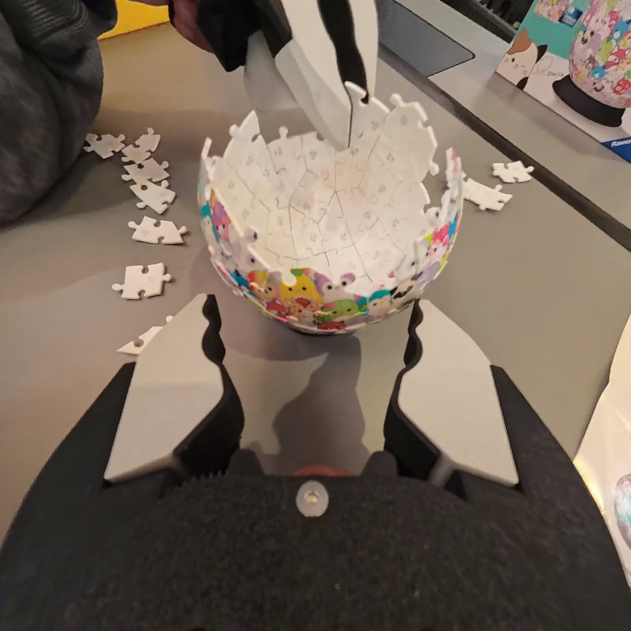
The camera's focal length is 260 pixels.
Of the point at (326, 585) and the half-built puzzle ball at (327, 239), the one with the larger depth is the half-built puzzle ball at (327, 239).
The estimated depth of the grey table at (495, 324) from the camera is two hundred two millimetres.
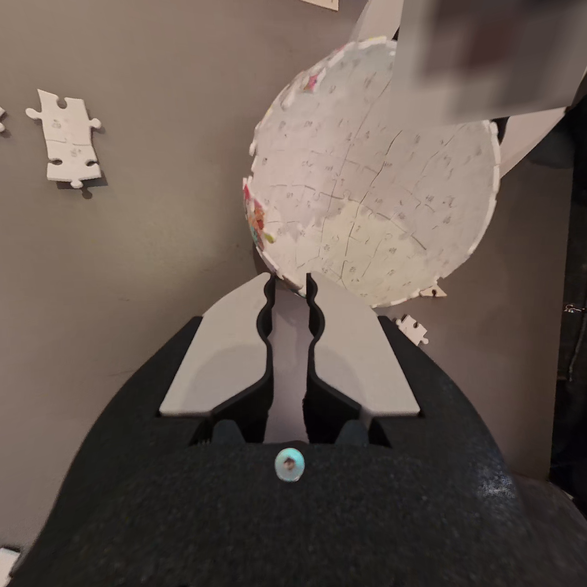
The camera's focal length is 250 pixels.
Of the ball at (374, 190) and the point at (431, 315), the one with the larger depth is the point at (431, 315).
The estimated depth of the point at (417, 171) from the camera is one hundred fifty millimetres.
